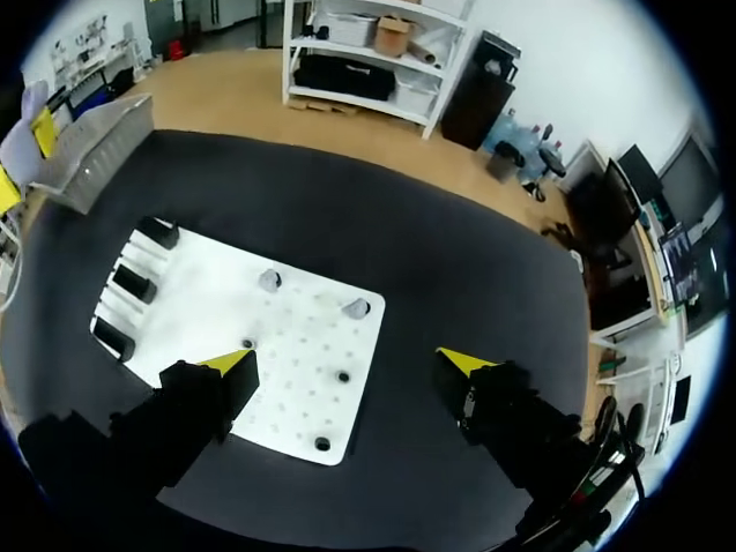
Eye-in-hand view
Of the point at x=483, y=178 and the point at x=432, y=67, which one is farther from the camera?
The point at x=483, y=178.
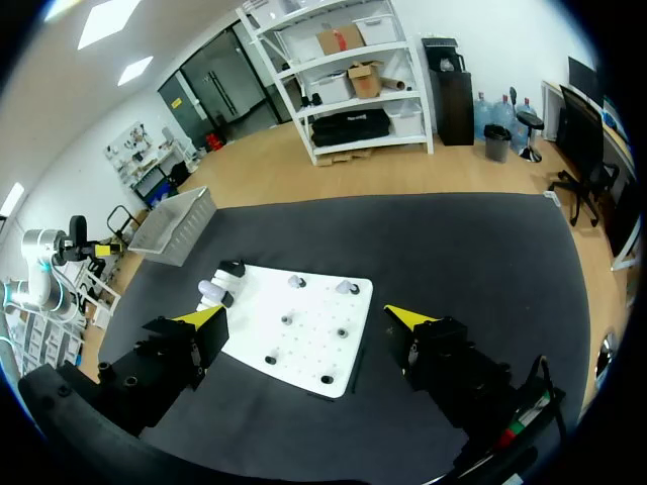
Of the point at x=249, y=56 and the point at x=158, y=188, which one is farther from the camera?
The point at x=158, y=188.
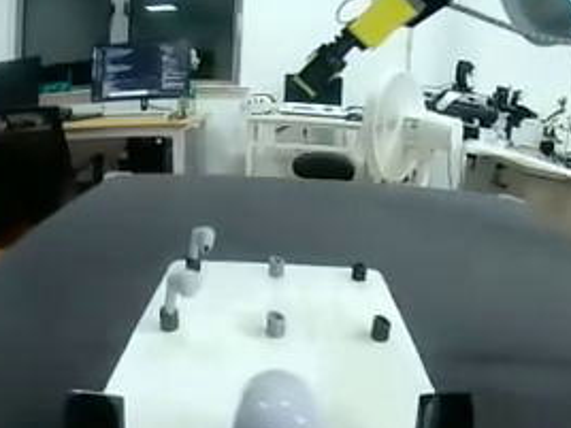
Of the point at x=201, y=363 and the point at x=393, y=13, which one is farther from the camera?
The point at x=393, y=13.
